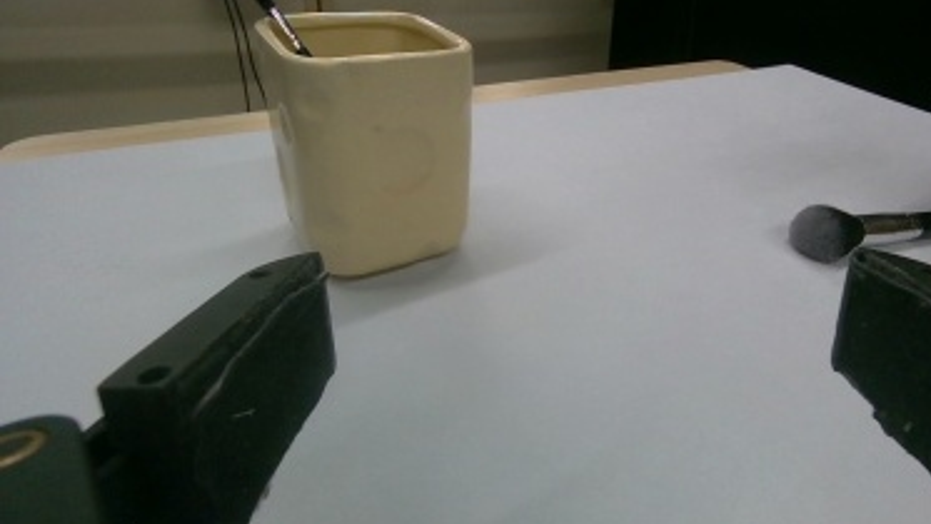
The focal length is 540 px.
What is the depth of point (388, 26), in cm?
28.4
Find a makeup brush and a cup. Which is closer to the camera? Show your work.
Makeup brush: pixel (827, 230), depth ≈ 31.0 cm
Cup: pixel (368, 103), depth ≈ 21.9 cm
Compare the depths: 21.9 < 31.0
Answer: cup
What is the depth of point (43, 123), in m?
1.164
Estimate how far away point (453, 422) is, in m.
0.203
